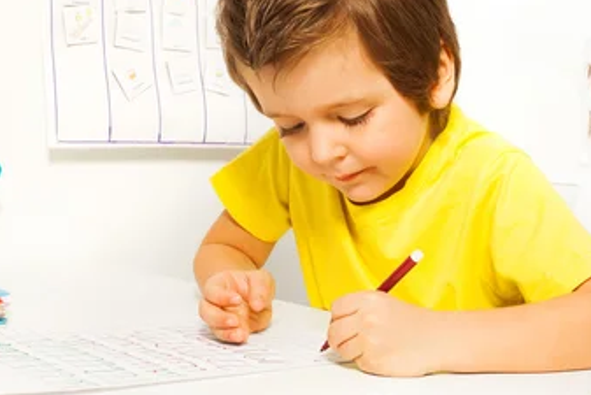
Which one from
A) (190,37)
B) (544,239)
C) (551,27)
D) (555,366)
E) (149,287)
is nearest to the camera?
(555,366)

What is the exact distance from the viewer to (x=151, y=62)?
1.48 m

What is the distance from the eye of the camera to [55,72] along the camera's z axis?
4.58ft

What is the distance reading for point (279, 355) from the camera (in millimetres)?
915

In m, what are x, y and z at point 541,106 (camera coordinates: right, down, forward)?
(0.43, -0.16, 1.79)

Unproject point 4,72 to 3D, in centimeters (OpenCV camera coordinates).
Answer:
(-37, -16, 137)

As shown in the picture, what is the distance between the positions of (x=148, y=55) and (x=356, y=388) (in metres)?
0.80

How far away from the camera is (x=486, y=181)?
113cm

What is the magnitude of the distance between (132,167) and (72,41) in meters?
0.20

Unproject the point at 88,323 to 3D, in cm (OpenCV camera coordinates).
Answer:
(-20, 12, 102)

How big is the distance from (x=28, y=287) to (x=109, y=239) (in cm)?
26

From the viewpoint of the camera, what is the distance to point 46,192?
1.42 m

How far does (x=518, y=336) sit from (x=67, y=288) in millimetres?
574

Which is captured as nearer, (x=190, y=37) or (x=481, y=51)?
(x=190, y=37)

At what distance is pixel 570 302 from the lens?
95cm

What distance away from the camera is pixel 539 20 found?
1.81 m

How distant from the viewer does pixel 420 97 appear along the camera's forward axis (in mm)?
1086

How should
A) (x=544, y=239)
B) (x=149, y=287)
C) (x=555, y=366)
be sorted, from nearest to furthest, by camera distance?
(x=555, y=366) < (x=544, y=239) < (x=149, y=287)

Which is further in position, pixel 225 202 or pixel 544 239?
pixel 225 202

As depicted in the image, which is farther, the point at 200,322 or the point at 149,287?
the point at 149,287

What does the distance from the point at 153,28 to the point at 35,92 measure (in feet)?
0.62

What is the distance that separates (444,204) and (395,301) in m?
0.30

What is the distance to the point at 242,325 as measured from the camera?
3.13 feet
